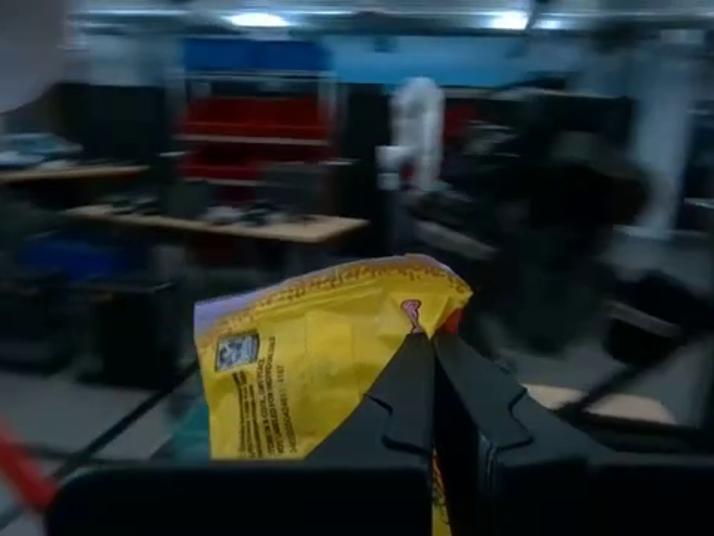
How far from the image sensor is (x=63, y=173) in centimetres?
311.0

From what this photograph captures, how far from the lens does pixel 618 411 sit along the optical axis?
29.98 inches

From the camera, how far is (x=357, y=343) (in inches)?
4.56

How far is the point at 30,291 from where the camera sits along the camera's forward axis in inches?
98.68

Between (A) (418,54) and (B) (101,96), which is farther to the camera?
(A) (418,54)

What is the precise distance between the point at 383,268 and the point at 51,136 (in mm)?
4289

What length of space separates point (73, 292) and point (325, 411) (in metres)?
2.73

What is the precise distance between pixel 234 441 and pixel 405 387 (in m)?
0.06

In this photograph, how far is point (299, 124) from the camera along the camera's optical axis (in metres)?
3.54

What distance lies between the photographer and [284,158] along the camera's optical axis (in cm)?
359.7

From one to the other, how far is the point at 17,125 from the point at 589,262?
4.41m

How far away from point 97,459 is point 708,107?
4815 mm

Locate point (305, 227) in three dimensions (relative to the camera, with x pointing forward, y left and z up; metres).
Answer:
(2.881, 0.300, 0.242)

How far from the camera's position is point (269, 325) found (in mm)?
125

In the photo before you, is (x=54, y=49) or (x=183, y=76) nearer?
(x=54, y=49)

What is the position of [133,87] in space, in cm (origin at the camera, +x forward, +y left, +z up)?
(360.4, 164.1, 132.9)

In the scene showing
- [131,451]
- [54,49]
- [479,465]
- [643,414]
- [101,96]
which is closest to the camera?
[479,465]

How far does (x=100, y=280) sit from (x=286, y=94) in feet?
6.13

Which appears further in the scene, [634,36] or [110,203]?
[634,36]

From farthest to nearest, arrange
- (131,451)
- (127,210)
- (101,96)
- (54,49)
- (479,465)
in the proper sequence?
1. (101,96)
2. (127,210)
3. (131,451)
4. (54,49)
5. (479,465)

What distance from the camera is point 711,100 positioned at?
389.2cm

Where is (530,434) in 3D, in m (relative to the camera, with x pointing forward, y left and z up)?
(0.061, -0.022, -0.021)

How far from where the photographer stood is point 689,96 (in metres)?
3.93
